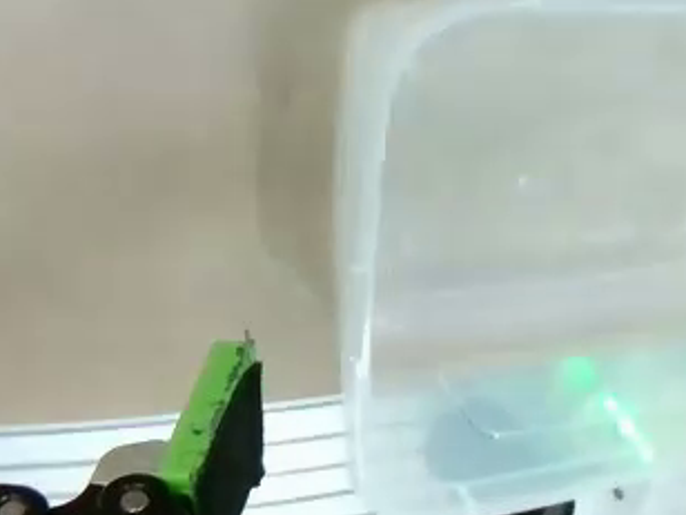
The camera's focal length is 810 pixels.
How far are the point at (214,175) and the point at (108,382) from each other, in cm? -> Around 10.7 cm, point to point.
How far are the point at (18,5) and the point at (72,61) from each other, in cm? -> Around 3.2 cm, point to point.
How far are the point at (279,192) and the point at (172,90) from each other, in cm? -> Around 6.9 cm, point to point.
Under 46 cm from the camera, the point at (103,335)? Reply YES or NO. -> YES.
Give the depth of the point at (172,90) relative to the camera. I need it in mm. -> Estimated at 328 mm.
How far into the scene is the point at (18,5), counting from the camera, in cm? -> I'd estimate 29.0 cm.
